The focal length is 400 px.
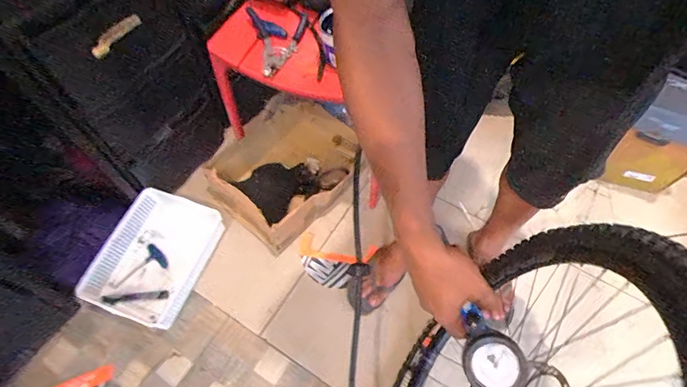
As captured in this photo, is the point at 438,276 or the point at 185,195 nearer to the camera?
the point at 438,276

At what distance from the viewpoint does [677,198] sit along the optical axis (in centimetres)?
117.6

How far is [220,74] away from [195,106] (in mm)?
230

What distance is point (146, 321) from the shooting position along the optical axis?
3.321 ft

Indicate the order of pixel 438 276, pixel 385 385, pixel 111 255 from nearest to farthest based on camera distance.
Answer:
pixel 438 276 → pixel 385 385 → pixel 111 255

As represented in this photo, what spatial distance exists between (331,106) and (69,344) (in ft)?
3.122

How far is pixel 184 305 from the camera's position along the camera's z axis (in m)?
1.032

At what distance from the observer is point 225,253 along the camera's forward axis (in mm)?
1099

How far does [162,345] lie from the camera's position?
993mm

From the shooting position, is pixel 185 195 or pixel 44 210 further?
pixel 185 195

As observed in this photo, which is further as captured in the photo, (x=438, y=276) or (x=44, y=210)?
(x=44, y=210)

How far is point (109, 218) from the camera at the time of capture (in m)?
1.048

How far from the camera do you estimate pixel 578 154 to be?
0.629 metres

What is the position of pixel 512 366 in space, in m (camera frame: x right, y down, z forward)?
(0.173, 0.177, 0.411)

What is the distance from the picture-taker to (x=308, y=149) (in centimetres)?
124.2

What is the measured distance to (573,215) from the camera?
117.8cm

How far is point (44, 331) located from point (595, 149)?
4.171 ft

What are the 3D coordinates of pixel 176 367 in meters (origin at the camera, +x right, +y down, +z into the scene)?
(-0.405, 0.423, 0.973)

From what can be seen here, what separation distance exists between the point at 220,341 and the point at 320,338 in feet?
0.825

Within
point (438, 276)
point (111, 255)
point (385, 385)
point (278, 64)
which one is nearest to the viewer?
point (438, 276)

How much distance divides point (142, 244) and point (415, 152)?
978mm

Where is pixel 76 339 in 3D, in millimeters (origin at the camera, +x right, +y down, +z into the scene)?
(-675, 369, 1011)

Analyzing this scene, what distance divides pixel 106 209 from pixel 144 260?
0.581 ft
